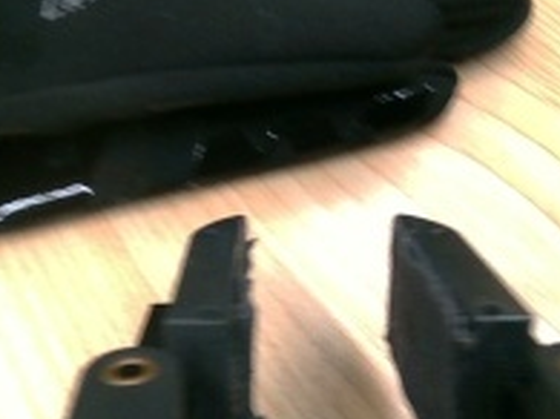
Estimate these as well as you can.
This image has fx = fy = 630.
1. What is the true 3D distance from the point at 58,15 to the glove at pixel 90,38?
0.008 meters
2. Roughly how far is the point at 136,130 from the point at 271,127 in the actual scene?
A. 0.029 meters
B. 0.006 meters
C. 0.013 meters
A
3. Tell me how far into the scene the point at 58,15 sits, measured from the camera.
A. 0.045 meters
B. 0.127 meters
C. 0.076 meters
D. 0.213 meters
B
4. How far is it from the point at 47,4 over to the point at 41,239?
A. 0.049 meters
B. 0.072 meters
A
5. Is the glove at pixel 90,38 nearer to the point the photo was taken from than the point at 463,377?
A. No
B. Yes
A
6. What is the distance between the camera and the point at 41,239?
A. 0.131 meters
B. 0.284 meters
A
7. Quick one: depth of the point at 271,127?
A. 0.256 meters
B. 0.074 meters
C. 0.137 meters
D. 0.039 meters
C
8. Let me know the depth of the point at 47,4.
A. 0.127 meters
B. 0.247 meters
A
